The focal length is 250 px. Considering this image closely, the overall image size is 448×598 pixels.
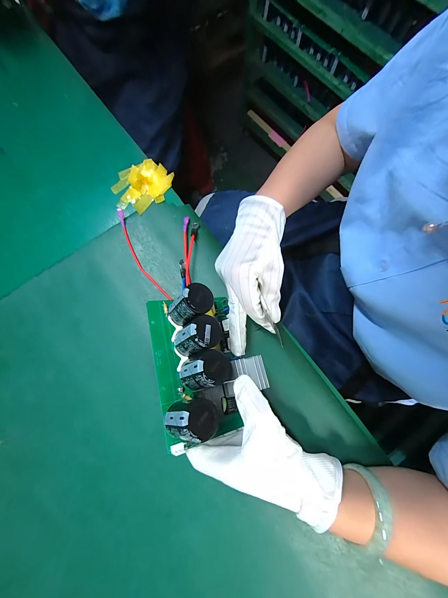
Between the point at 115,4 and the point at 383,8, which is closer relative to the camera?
the point at 115,4

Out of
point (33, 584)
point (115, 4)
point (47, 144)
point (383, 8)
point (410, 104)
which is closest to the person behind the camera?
point (410, 104)

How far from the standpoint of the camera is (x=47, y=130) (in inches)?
16.76

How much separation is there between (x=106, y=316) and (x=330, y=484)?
0.315m

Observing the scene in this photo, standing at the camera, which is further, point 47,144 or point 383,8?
point 383,8

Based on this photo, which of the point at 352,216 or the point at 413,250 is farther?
the point at 352,216

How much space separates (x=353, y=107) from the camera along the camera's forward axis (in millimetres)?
297

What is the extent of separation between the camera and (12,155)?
417 millimetres

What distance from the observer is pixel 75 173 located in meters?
0.405

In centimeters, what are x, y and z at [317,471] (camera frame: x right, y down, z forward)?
(8.6, 15.8, 22.6)

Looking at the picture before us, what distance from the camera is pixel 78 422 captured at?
31.1 cm

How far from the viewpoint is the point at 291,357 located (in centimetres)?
32.4

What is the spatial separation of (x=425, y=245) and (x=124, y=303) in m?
0.350

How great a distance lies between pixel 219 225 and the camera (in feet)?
1.763

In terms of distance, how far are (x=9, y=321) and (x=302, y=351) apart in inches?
15.63

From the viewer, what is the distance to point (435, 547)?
218 mm

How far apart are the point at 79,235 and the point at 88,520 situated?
36.1 cm

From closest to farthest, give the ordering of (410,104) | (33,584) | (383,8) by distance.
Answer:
(410,104) < (33,584) < (383,8)

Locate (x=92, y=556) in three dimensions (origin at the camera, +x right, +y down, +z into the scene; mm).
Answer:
(-144, 280, 274)

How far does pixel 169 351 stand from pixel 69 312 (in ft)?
0.549

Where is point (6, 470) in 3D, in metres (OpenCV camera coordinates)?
(-0.257, 0.203, 0.298)

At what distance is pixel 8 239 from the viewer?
0.378 metres

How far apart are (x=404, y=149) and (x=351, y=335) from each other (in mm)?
243
